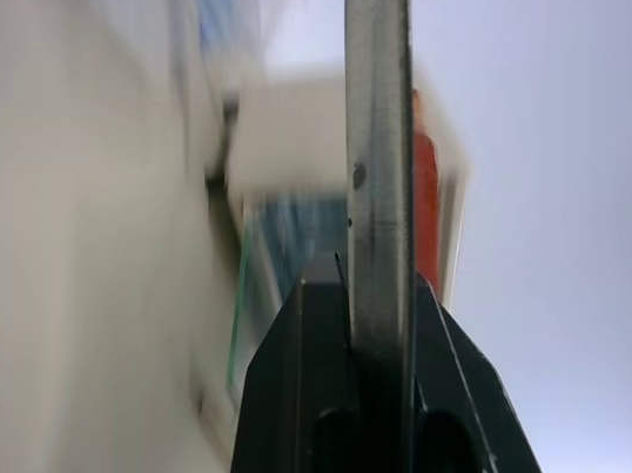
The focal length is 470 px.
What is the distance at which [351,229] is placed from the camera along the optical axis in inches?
2.38

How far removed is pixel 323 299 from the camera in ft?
0.235

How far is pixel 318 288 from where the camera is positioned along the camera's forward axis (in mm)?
73

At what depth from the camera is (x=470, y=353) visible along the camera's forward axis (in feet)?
0.220

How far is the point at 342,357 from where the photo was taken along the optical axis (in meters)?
0.063

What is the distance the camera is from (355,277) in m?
0.060

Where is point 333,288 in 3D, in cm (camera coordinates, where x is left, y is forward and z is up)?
(-0.3, 7.3, -0.8)

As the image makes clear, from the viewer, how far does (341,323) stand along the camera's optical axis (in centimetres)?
6.8

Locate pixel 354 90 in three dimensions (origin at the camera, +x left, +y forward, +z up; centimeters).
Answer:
(-0.5, 6.2, 1.9)

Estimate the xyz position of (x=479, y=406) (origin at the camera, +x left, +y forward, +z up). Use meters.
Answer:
(-0.021, 0.059, -0.022)

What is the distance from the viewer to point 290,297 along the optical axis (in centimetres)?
7.4

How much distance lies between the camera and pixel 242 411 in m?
0.060
